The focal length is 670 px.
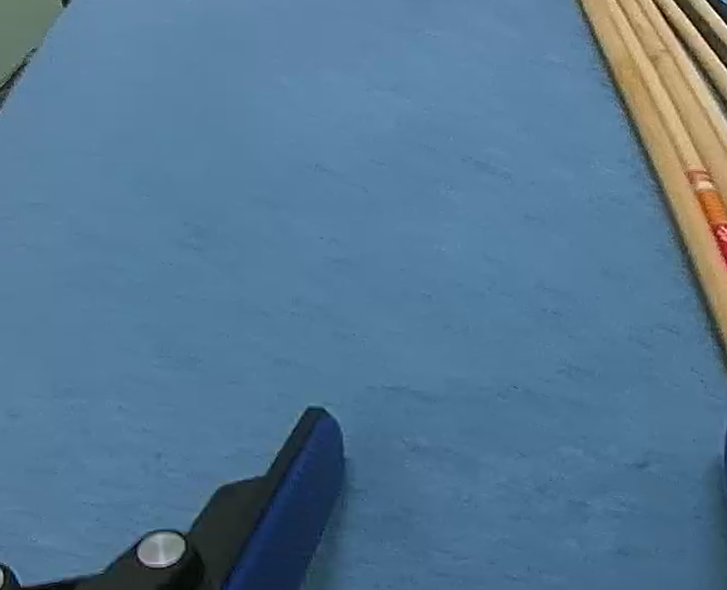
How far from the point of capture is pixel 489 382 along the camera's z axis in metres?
0.132

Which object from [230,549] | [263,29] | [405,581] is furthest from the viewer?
[263,29]

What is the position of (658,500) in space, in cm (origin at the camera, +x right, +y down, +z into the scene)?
(5.2, 3.9, 11.0)

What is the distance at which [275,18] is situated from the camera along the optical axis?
0.235 meters

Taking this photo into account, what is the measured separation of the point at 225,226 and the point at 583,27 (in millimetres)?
131

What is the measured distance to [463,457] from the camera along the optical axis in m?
0.125

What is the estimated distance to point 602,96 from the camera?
17.6 cm

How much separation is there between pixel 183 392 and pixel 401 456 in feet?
0.173

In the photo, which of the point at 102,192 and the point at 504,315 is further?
the point at 102,192

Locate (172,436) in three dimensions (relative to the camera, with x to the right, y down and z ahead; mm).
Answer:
(-43, 31, 141)

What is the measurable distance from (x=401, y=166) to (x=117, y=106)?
0.380 ft

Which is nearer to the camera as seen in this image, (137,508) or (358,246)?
(137,508)

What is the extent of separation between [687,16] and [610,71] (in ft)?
0.154

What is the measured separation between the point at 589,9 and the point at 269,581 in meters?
0.196

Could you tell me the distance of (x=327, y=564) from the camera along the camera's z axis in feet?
0.387

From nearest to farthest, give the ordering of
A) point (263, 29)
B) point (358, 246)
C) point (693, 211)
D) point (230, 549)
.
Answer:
1. point (230, 549)
2. point (693, 211)
3. point (358, 246)
4. point (263, 29)

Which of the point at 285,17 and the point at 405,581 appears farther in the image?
the point at 285,17

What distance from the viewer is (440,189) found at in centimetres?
16.6

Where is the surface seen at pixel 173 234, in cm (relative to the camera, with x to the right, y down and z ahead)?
(-5.2, -1.6, 17.7)

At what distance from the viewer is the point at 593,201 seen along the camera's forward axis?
154mm

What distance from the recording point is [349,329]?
5.79 inches

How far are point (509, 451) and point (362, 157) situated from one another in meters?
0.092

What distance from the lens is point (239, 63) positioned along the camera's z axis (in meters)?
0.221
